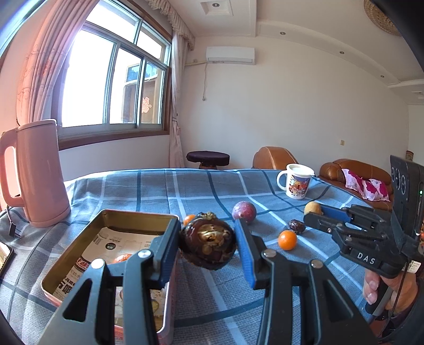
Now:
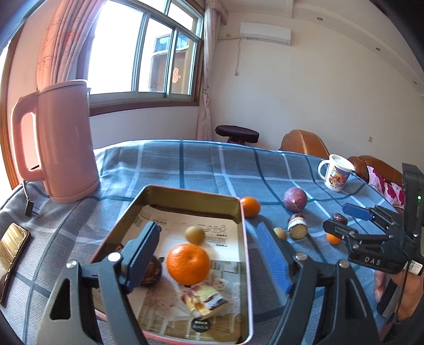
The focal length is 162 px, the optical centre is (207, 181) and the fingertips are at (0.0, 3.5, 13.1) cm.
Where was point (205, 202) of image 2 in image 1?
[153, 222]
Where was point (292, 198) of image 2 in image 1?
[238, 211]
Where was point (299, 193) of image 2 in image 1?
[245, 205]
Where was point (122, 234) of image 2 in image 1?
[82, 250]
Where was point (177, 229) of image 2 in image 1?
[128, 245]
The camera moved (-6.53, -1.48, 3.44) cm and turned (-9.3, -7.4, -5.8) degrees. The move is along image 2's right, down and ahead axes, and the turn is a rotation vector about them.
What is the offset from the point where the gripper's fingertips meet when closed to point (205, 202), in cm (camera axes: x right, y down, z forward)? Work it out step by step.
In image 1: (153, 222)
Lens distortion: too large to triangulate
Depth ≈ 25.3 cm
Right of the camera = (x − centre x) × depth ÷ focal length = (205 − 207) × 25.3 ÷ 162 = -0.3 cm
Down from the camera = (y − centre y) × depth ÷ focal length = (202 − 181) × 25.3 ÷ 162 = 3.3 cm
From the fingertips = (right, down, depth) − fingertips = (-0.3, 3.3, 25.3) − (0.0, 3.5, 13.1) = (-0.3, -0.2, 12.2) cm
Would closing now pinch that exact spot? no
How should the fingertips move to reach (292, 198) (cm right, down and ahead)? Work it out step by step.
In image 1: (238, 211)
Lens distortion: too large to triangulate
Depth ≈ 28.8 cm
Right of the camera ≈ 16.8 cm
Down from the camera ≈ 3.3 cm
From the fingertips = (right, down, depth) − fingertips = (16.8, 3.3, 28.8) − (0.0, 3.5, 13.1) = (16.8, -0.2, 15.7) cm
Would closing now pinch that exact spot? no
